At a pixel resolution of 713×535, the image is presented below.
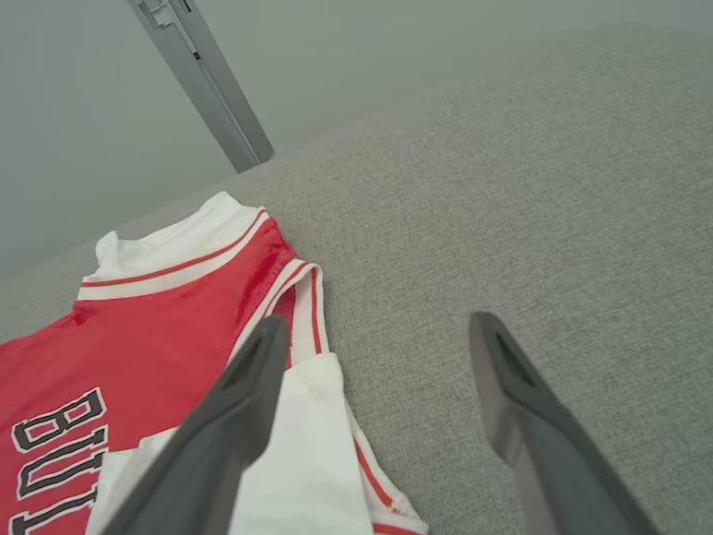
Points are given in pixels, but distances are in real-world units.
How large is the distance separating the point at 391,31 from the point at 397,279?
47.4 centimetres

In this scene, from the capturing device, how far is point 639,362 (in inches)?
7.30

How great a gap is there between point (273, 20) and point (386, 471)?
0.572 metres

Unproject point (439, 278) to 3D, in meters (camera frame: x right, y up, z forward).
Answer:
(0.045, -0.006, 0.248)

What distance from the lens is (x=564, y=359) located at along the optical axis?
0.196m

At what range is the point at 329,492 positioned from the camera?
17.7 cm

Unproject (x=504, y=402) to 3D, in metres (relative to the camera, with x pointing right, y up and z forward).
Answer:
(0.028, -0.025, 0.084)

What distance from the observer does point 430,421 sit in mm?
196

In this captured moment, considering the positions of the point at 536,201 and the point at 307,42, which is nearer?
the point at 536,201

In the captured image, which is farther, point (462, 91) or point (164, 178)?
point (164, 178)

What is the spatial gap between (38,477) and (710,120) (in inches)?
17.40

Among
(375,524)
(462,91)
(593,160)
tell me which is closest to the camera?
(375,524)

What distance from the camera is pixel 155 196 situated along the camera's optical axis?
72.4cm

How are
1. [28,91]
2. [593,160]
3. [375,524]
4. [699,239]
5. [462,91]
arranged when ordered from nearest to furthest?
[375,524], [699,239], [593,160], [462,91], [28,91]

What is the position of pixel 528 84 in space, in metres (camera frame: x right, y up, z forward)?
(0.138, 0.148, 0.371)

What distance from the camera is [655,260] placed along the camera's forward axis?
0.706 ft

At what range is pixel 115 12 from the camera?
0.559 metres

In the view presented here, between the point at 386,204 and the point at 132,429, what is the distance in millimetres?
205

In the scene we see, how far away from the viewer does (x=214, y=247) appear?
1.038 feet

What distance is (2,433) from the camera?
27.3cm

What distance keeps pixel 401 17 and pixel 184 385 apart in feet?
1.788

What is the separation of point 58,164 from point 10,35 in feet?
0.572
